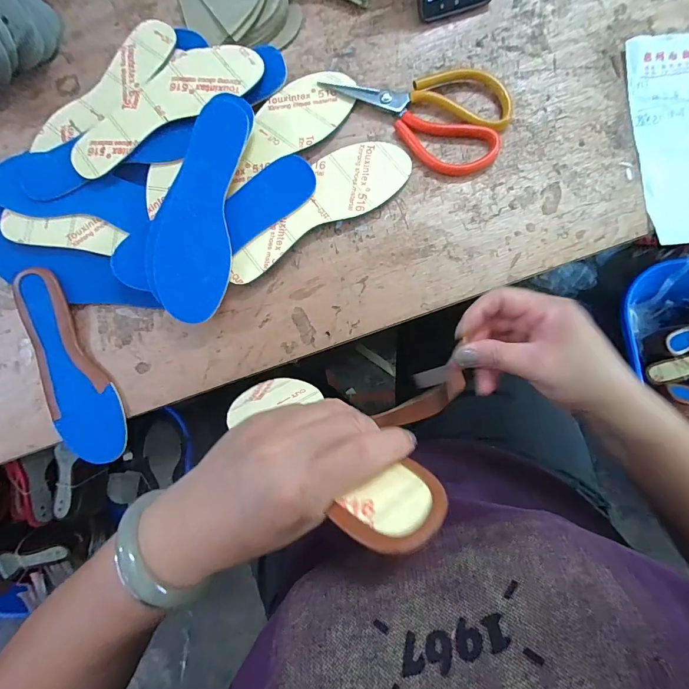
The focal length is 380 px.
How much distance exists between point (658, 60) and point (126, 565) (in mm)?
606

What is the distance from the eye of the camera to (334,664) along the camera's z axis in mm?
178

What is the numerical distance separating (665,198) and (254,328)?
408mm

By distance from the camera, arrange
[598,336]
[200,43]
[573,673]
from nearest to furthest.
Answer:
[573,673]
[598,336]
[200,43]

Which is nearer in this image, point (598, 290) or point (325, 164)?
point (325, 164)

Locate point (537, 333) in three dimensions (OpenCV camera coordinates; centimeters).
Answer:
(13.7, -0.8, 26.7)

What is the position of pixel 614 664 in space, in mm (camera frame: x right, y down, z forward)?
(110, 130, 153)

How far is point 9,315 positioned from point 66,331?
0.08m

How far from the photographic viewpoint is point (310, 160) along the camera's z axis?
1.300 ft

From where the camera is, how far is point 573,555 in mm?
190

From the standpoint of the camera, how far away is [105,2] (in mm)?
448

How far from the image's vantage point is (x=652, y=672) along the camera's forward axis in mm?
148

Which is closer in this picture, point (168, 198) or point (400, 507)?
point (400, 507)

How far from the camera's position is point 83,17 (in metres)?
0.45

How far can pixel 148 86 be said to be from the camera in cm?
39.0

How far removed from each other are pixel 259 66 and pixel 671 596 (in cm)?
51.4

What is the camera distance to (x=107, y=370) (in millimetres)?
395

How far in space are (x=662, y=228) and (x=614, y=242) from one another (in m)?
0.04

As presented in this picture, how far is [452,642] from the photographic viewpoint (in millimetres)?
176

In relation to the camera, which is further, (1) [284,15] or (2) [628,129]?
(1) [284,15]

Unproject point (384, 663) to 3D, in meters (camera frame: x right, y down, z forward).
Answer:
(0.019, 0.150, 0.176)

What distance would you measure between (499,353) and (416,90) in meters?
0.29

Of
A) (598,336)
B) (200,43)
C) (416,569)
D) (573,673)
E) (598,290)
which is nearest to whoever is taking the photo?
(573,673)
